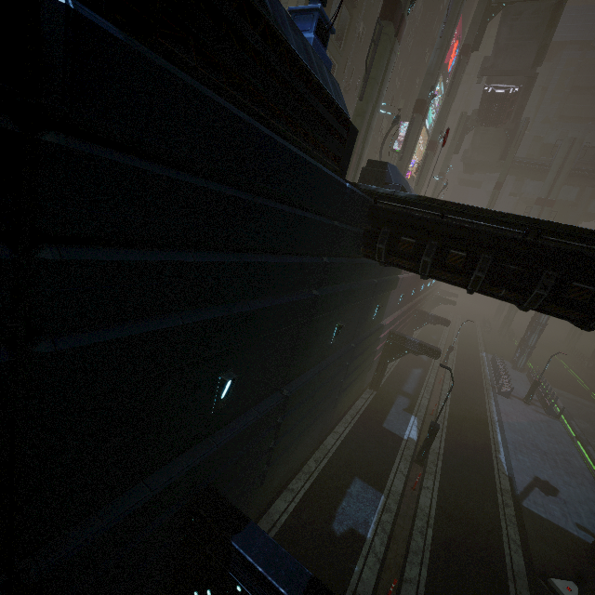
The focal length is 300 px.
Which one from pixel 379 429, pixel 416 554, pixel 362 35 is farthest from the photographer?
pixel 362 35

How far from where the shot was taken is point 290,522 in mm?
11242

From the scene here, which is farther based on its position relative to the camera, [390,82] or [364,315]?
[390,82]

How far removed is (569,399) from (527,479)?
2625cm

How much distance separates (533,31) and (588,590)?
44076mm

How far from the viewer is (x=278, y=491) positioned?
12.4 m

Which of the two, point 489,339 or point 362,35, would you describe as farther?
point 489,339

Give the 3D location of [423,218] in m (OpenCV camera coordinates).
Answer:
(3.40, -2.12, 8.02)

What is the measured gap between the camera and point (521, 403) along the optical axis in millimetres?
27625

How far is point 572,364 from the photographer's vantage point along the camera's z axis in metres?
51.4

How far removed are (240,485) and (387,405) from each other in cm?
1545

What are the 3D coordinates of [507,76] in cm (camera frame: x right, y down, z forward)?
(2453, -2584, 3481)

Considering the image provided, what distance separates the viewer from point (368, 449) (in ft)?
53.3

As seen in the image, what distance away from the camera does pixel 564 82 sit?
50.2 metres

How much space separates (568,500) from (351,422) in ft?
40.8

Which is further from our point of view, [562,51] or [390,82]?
[562,51]

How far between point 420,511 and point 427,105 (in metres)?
28.2

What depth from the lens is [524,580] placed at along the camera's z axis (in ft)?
37.8

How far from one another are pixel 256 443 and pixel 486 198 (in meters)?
68.7

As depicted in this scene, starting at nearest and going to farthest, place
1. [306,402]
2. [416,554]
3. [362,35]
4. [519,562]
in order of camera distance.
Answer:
[306,402], [416,554], [519,562], [362,35]

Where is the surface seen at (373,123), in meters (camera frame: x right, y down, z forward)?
(4.41, -10.13, 17.30)

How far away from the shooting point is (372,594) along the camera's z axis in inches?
383

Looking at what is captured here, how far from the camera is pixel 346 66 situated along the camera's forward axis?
82.8 ft
